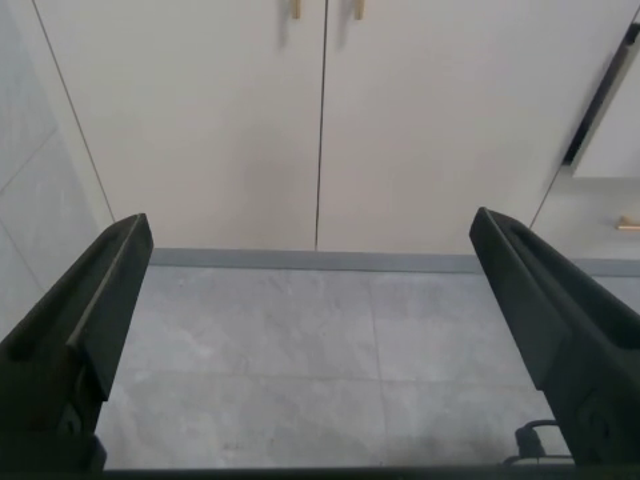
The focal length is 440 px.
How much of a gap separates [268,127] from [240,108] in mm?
56

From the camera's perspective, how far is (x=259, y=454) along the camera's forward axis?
0.731 meters

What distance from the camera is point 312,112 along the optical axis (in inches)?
27.68

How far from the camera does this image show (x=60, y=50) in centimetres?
62.1

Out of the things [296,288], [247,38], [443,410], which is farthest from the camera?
[296,288]

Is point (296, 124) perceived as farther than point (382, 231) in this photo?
No

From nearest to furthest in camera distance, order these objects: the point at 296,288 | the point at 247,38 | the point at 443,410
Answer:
the point at 247,38 → the point at 443,410 → the point at 296,288

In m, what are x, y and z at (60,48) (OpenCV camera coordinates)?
(-0.394, -0.291, 0.620)

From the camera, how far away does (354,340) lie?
91.5 centimetres

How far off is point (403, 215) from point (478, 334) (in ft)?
1.014

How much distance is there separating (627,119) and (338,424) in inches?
27.22

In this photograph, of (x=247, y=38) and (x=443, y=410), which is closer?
(x=247, y=38)

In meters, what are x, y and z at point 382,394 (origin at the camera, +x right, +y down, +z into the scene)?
(0.114, 0.291, 0.828)

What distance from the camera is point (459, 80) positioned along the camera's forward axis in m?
0.671

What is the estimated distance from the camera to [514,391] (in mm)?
845

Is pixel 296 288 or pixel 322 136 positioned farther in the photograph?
pixel 296 288

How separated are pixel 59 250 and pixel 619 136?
96.3 centimetres

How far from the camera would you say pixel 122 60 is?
63.6 centimetres

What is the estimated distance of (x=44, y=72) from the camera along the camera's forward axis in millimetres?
644

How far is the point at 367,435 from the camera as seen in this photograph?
0.768m

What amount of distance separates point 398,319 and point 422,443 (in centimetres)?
26.7

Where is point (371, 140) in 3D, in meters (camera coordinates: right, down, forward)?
(0.082, -0.167, 0.740)

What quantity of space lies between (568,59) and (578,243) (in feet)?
1.313
